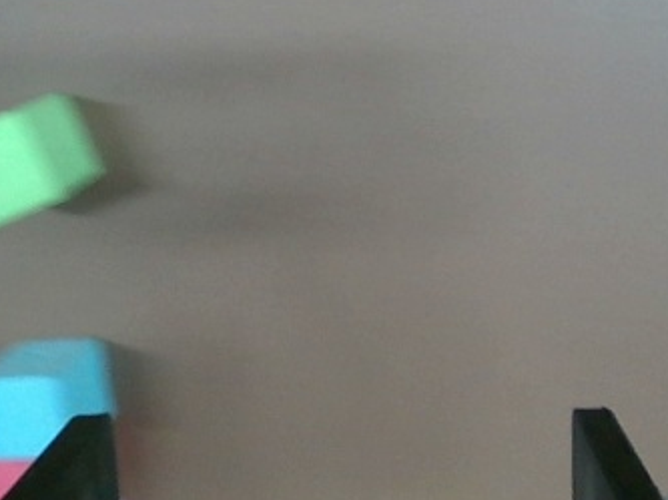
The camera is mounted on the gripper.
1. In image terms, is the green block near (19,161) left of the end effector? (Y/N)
Y
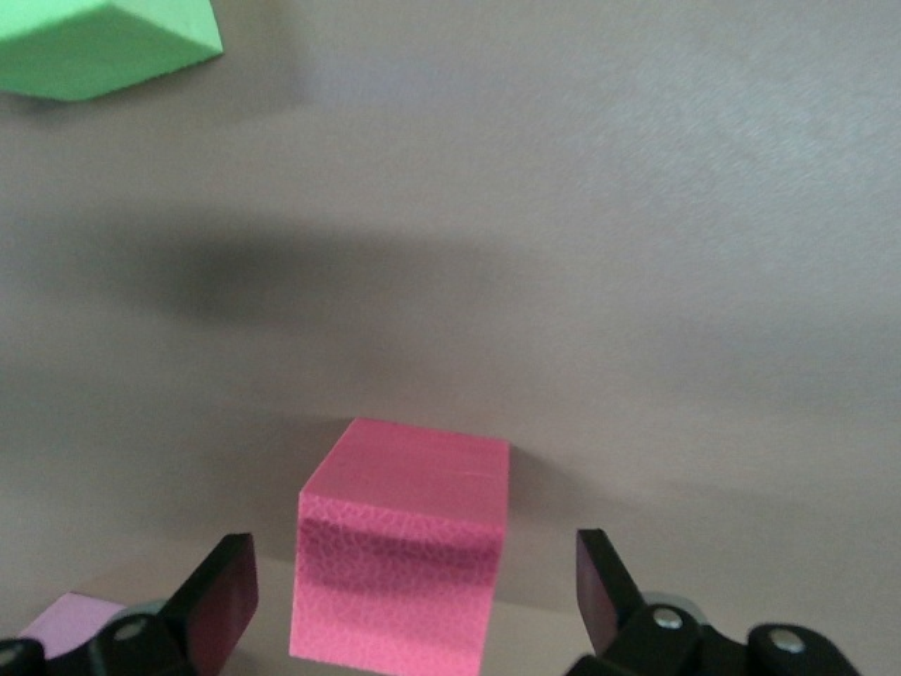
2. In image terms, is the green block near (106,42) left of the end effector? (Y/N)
Y
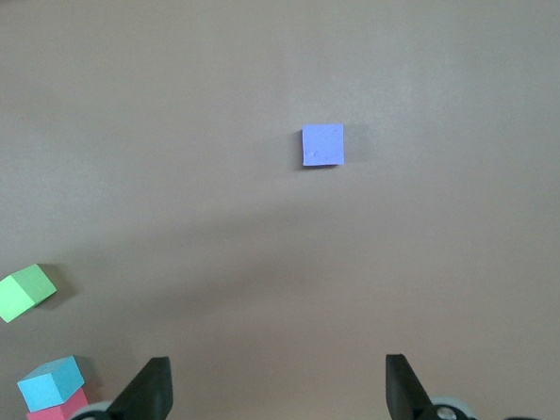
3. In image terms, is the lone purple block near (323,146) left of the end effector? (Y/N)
N
